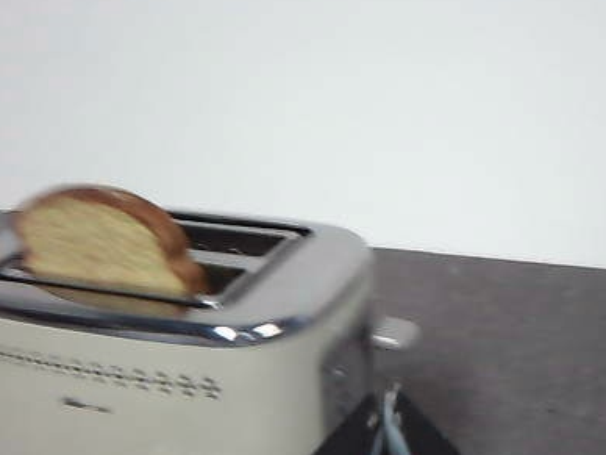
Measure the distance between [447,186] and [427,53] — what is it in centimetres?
15.1

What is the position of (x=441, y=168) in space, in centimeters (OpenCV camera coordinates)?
(16.0, -7.0, 81.2)

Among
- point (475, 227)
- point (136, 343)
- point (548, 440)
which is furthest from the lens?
point (475, 227)

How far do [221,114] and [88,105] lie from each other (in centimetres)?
19.5

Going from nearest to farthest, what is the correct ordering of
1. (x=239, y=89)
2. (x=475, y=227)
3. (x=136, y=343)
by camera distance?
(x=136, y=343)
(x=475, y=227)
(x=239, y=89)

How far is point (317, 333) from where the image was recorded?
1.222 ft

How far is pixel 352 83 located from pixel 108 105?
1.119 feet

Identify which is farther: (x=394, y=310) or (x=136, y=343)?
(x=394, y=310)

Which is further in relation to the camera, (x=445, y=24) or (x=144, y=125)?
(x=144, y=125)

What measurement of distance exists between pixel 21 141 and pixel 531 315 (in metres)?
0.75

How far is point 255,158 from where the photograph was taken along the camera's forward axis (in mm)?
910

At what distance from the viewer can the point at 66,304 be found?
1.301ft

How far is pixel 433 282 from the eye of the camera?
0.78 meters

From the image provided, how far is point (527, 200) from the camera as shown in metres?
0.78

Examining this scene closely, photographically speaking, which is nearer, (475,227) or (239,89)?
(475,227)

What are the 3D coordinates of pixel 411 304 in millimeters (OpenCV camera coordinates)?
(114, 81, 734)

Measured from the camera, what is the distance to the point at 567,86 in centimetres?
72.4

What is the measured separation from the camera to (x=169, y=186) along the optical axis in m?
0.98

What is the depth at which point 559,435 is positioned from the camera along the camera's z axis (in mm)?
516

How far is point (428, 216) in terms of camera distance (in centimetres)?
84.1

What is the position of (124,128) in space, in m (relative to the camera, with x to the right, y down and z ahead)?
(-0.232, -0.128, 0.975)

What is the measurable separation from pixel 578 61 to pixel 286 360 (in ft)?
1.69

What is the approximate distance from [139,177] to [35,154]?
16.6 centimetres
